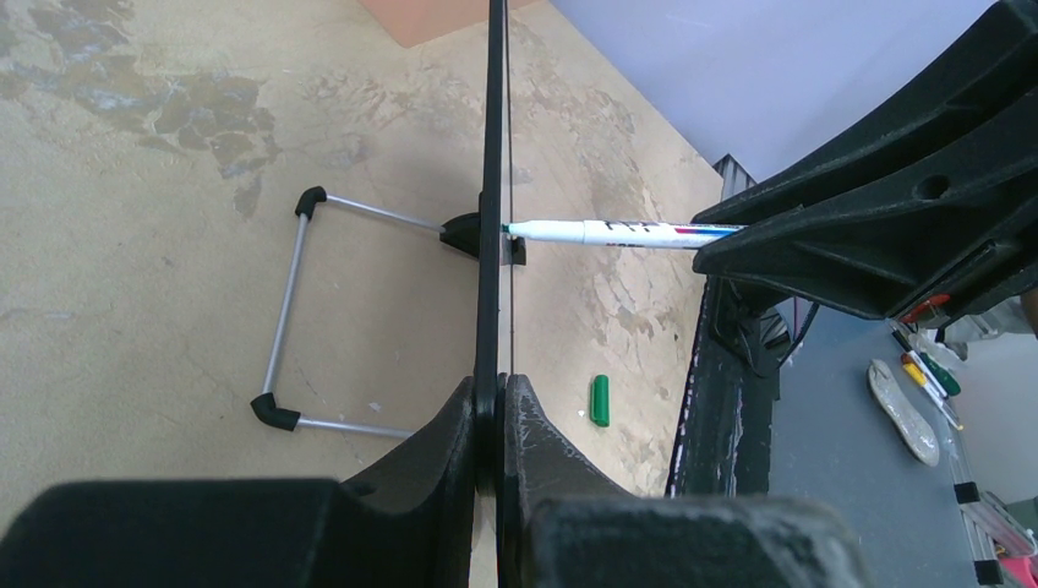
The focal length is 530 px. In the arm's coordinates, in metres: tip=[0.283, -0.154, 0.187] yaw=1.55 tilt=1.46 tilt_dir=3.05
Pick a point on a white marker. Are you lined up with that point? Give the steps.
White marker: at (615, 233)
Going straight down, the gripper lands at: (325, 509)
Gap right in the picture ~ 0.045 m
Gap up in the picture ~ 0.074 m
Picture right, in the arm's axes = (cos(yaw), sin(yaw)) = (cos(1.55), sin(1.55)) = (0.021, 1.000)
Picture up, in the arm's axes = (-sin(yaw), cos(yaw)) = (-1.000, 0.021)
Move = gap right * picture right + gap up * picture up = 0.045 * (0.021, 1.000) + 0.074 * (-1.000, 0.021) = (-0.073, 0.047) m
New position = tip + move = (0.283, -0.154) + (-0.073, 0.047) = (0.210, -0.107) m
Length of the move = sqrt((-0.073)**2 + 0.047**2) = 0.087 m
Lined up (within 0.02 m)? 0.087 >= 0.02, so no
